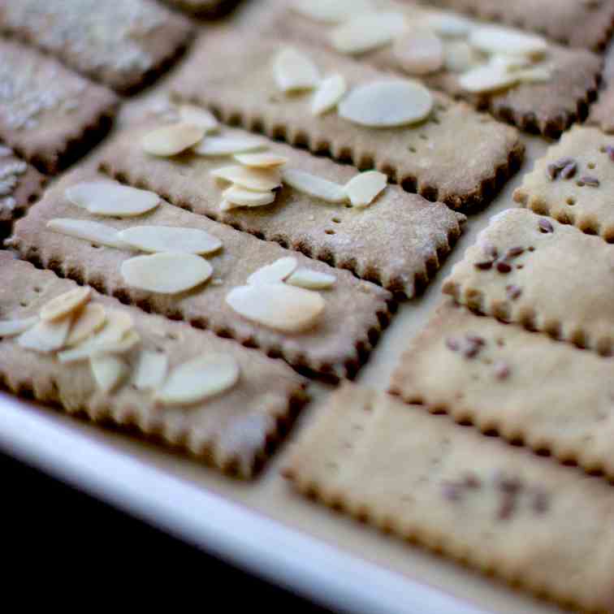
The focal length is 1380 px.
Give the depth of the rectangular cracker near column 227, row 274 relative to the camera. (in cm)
~23.4 centimeters
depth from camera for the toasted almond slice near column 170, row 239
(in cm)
~23.8 centimeters
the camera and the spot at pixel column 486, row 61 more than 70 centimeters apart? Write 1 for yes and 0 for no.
0
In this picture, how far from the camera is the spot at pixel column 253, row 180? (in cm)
~24.7 centimeters
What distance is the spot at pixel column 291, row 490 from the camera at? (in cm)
~21.1 centimeters
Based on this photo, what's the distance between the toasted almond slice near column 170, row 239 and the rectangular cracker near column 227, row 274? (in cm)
~1.2 centimeters
